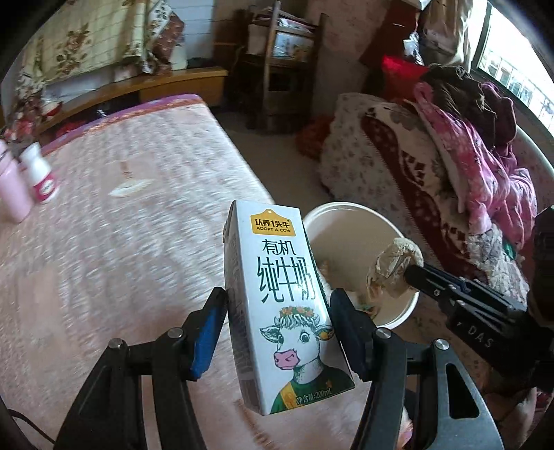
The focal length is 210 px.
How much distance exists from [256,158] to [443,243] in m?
0.956

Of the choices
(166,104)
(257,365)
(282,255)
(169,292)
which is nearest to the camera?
(257,365)

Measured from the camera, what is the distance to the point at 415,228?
1.731 feet

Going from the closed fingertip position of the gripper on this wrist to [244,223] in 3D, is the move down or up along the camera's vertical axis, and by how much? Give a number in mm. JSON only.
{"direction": "up", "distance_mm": 43}

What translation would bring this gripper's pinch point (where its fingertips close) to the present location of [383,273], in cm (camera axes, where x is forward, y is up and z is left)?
(2.6, 0.5, -8.7)

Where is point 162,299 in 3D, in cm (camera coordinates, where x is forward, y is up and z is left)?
(17.3, -5.9, 10.7)

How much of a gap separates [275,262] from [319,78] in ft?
4.878

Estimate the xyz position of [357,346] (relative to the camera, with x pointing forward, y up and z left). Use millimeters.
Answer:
(72, -43, -32)

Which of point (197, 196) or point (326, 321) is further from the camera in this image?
point (197, 196)

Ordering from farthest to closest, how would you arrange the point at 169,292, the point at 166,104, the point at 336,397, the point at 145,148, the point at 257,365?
the point at 166,104, the point at 145,148, the point at 169,292, the point at 336,397, the point at 257,365

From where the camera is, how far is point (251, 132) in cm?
125.3

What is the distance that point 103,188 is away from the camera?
238 mm

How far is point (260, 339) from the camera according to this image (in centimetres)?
8.1

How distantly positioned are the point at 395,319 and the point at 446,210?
0.385 metres

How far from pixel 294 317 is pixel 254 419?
0.120 meters

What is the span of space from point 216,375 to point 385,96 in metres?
1.057

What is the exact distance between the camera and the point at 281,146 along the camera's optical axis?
46.95 inches

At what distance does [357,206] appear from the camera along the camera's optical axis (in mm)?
421

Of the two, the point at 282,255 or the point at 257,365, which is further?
the point at 282,255

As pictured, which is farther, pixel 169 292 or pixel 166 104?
pixel 166 104

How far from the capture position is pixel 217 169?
0.294m

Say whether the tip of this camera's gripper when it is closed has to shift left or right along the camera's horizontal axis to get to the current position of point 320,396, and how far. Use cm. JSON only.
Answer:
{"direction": "right", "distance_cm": 1.9}

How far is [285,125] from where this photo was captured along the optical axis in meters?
1.250

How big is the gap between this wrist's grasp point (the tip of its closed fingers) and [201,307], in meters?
0.088

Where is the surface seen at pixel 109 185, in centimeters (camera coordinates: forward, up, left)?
(24.3, 7.9, 25.5)

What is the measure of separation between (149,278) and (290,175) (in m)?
0.945

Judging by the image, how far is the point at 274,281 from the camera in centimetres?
10.0
